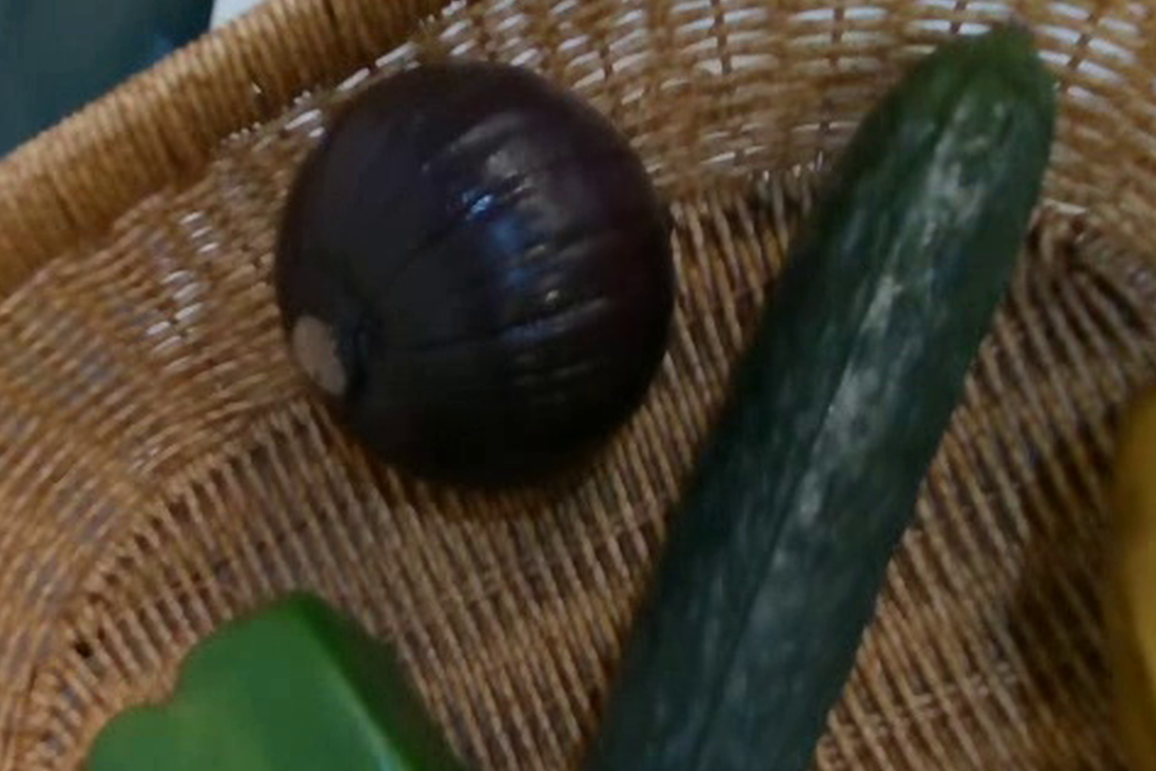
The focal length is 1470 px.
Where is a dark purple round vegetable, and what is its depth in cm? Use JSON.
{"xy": [474, 257], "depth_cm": 25.2}
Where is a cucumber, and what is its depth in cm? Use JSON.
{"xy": [849, 384], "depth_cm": 25.1}
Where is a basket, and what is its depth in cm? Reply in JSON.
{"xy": [47, 452], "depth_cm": 33.5}
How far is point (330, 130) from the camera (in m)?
0.275
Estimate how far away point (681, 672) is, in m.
0.246
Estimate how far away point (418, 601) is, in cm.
32.3
